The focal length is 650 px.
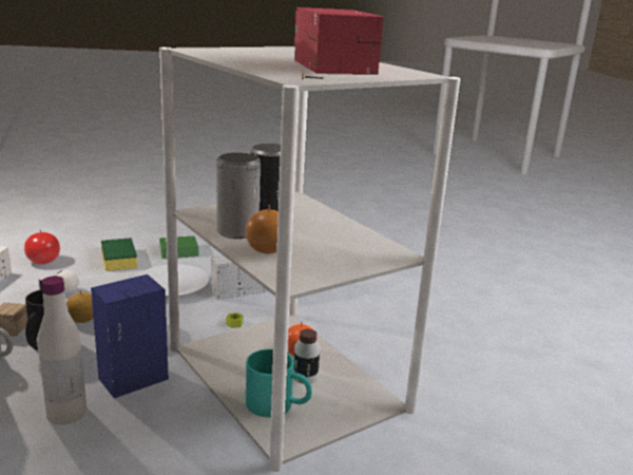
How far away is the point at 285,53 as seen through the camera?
1.03 m

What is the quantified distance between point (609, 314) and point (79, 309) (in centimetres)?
111.9

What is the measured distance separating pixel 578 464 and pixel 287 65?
726 mm

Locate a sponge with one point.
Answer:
(118,254)

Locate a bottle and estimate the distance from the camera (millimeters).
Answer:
[60,357], 946 millimeters

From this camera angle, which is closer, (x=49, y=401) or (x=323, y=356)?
(x=49, y=401)

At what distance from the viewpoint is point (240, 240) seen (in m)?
1.00

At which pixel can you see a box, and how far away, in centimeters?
(184,247), 157.3 centimeters

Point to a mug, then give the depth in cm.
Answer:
[263,383], 99.9 cm

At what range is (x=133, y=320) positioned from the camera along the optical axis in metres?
1.03

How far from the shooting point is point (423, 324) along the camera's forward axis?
3.270 ft

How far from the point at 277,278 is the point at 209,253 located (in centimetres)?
83.4

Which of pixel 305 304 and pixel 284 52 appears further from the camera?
pixel 305 304

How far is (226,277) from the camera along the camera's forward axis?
137.7 centimetres

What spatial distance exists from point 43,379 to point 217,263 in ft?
1.54

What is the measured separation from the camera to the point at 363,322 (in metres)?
1.33

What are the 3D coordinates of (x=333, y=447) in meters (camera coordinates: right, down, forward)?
(0.026, 0.316, 0.976)

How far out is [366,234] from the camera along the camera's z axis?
104.5cm

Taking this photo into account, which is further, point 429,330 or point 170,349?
point 429,330

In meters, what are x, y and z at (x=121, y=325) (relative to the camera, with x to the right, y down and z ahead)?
(-0.307, 0.139, 1.018)

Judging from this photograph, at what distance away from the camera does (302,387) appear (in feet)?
3.61
